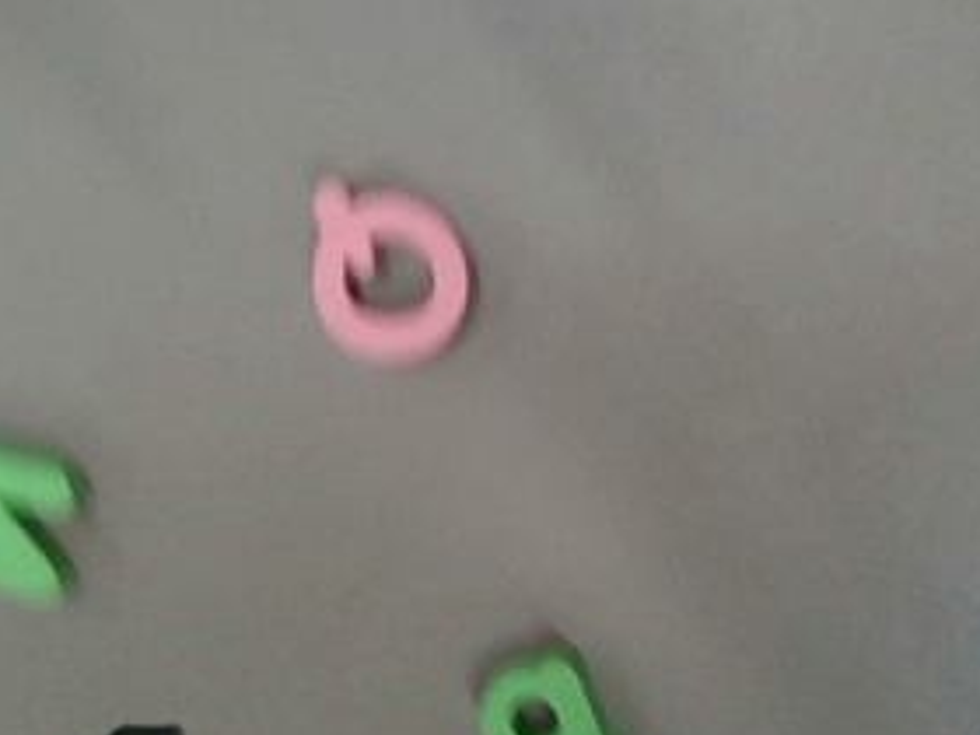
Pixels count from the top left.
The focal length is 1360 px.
Would the green Z-like letter located at column 5, row 488 be on the right or left hand side of a person looking over the camera's shoulder?
a: left
b: right
a: left

If a cloth were dragged sideways across the view toward the right, which would be the final one it met, the green Z-like letter located at column 5, row 488 or the pink round letter located at column 376, row 222?
a: the green Z-like letter
b: the pink round letter
b: the pink round letter

